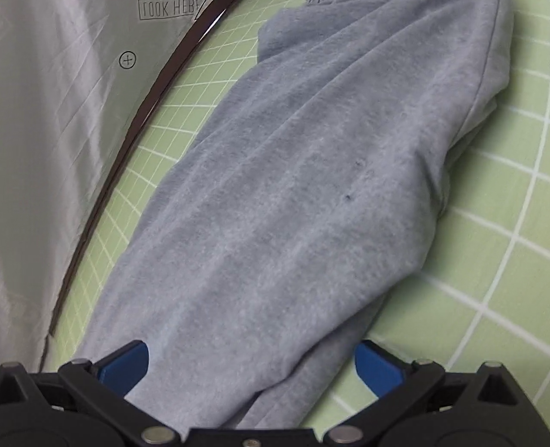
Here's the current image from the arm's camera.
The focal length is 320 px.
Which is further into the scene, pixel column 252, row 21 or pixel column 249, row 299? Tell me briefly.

pixel column 252, row 21

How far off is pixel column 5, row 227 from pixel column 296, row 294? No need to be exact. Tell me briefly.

The distance is about 18 in.

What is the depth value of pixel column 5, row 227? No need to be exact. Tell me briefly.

About 14 in from the camera.

